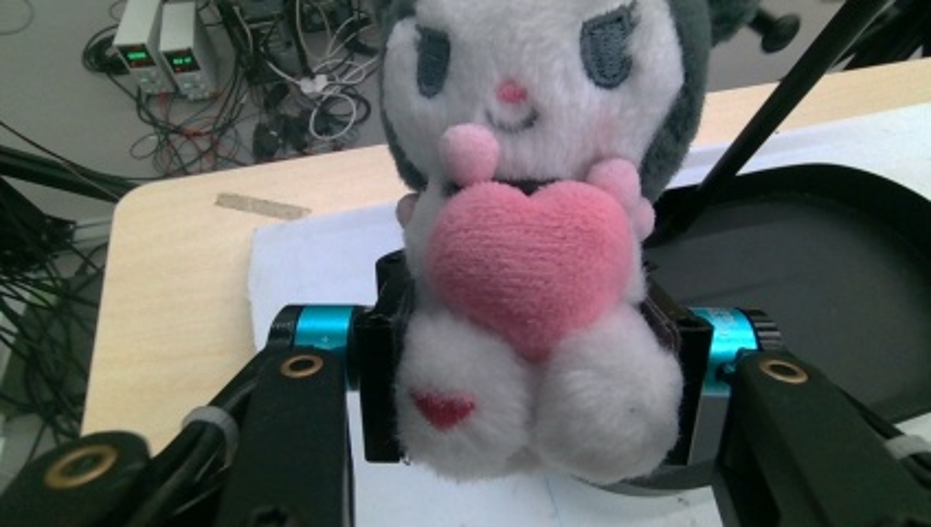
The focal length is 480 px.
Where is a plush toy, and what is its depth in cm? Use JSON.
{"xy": [545, 91], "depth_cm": 5.9}
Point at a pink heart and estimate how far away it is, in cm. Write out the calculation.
Location: (528, 253)
Edge pixels: (451, 197), (609, 304)
Span in pixels = √((609 - 451)² + (304 - 197)²) = 191 px
Physical span ≈ 2.2 cm
Distance from the camera = focal length × physical span / span in pixels = 480 × 2.2 / 191 = 5.5 cm
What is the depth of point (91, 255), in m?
1.03
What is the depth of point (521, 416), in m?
0.05
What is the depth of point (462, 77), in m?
0.06
